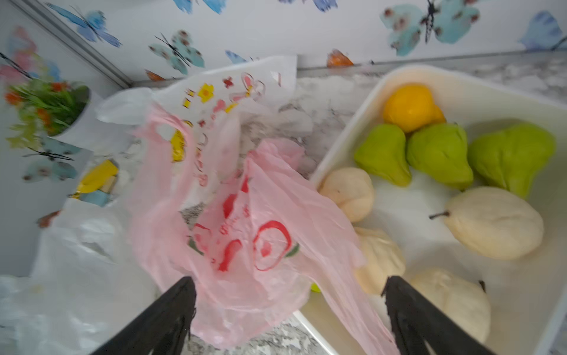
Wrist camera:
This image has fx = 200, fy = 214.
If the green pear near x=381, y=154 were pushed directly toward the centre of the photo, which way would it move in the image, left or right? left
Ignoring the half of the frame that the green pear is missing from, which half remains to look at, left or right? right
